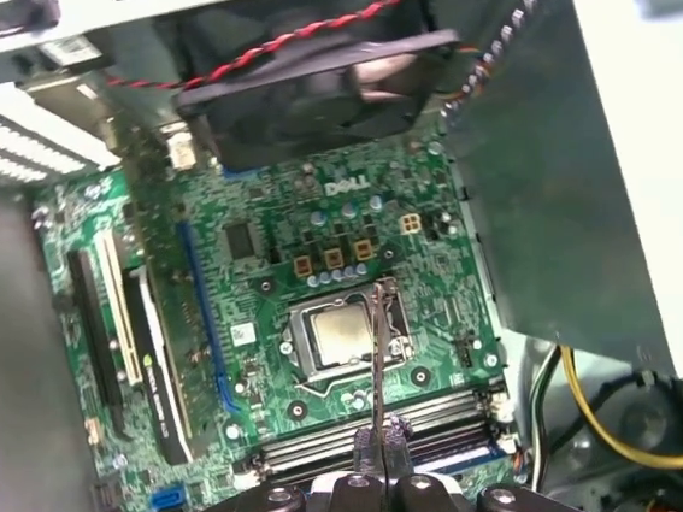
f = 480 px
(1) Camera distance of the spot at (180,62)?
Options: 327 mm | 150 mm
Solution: 150 mm
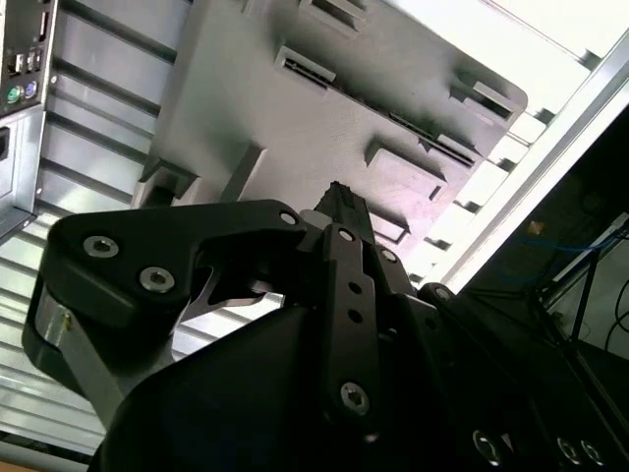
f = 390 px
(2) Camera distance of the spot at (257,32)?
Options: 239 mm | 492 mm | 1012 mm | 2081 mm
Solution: 239 mm
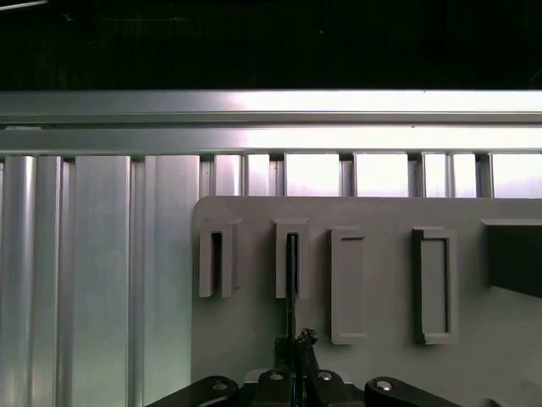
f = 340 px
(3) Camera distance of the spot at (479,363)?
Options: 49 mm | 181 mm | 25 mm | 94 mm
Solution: 181 mm
